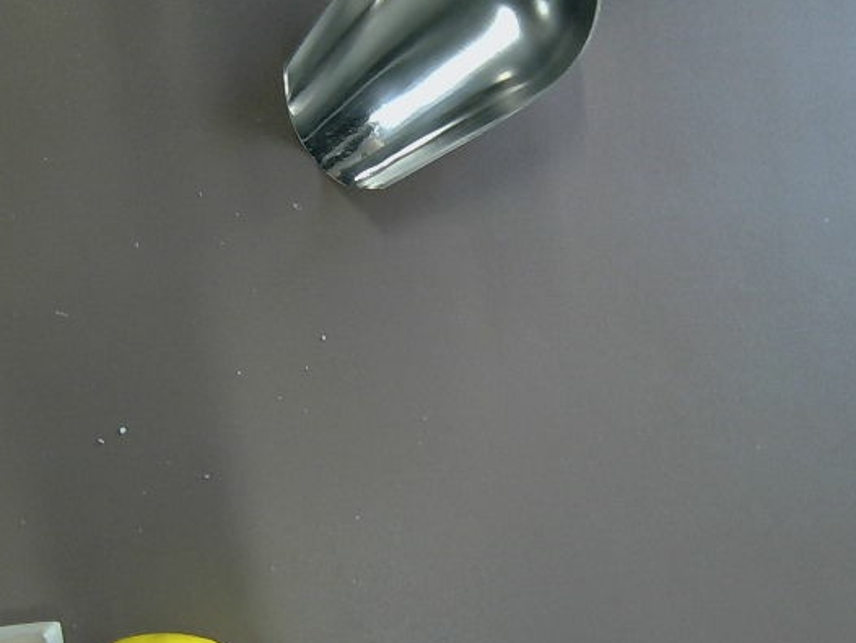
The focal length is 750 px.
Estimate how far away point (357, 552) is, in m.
0.361
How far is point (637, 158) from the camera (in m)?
0.363
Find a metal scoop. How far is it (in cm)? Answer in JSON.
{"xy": [423, 52], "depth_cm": 33.0}
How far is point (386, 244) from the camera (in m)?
0.357
